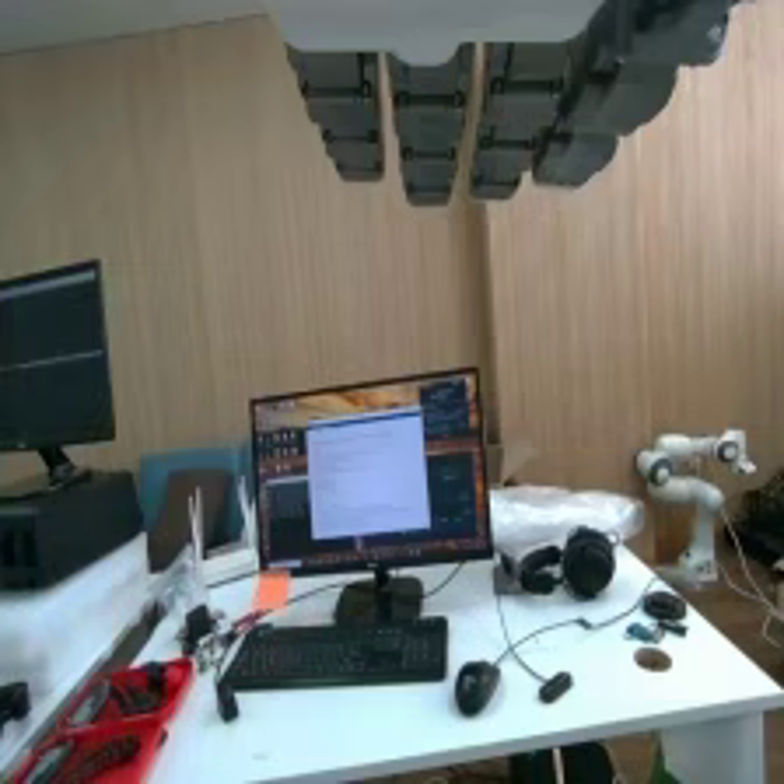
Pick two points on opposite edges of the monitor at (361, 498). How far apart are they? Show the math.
True span ~ 52.6 cm
Endpoints: (259, 507), (486, 488)
Span in pixels = sqrt((486 - 259)**2 + (507 - 488)**2) = 228 px
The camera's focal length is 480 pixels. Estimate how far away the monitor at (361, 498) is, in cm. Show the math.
Distance from the camera = focal length * true span / span in pixels = 480 * 52.6 / 228 = 110.7 cm
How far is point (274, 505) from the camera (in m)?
1.123
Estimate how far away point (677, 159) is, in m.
2.451
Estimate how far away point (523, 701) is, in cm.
78.8
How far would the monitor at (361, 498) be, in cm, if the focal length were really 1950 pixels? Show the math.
Distance from the camera = focal length * true span / span in pixels = 1950 * 52.6 / 228 = 449.9 cm
